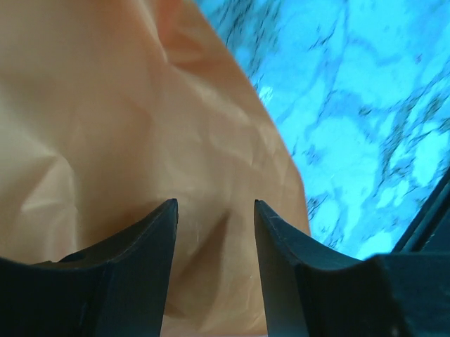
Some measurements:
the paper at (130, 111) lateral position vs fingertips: Left by 5.5 centimeters
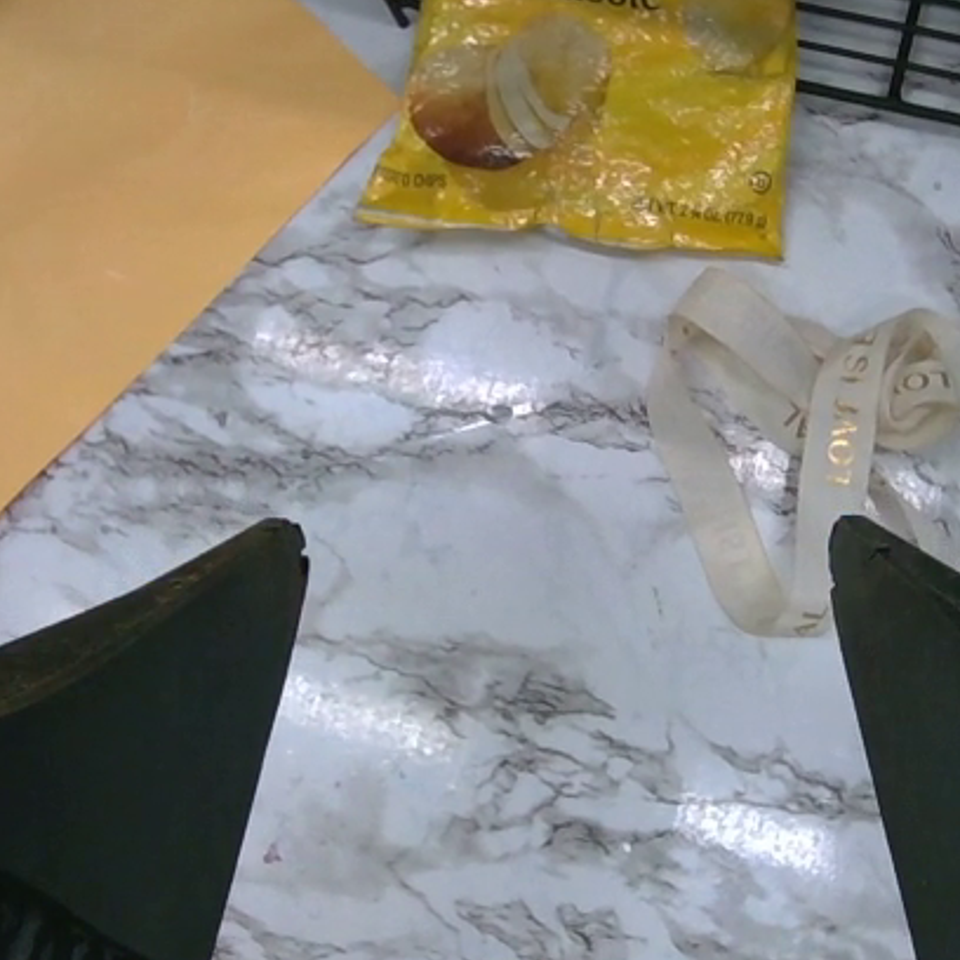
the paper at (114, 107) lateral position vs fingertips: Left by 21.2 centimeters
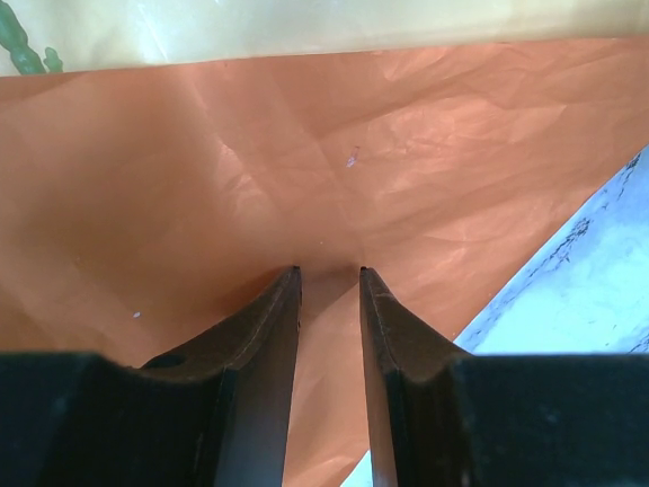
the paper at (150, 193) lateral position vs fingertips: Left by 5.2 centimeters
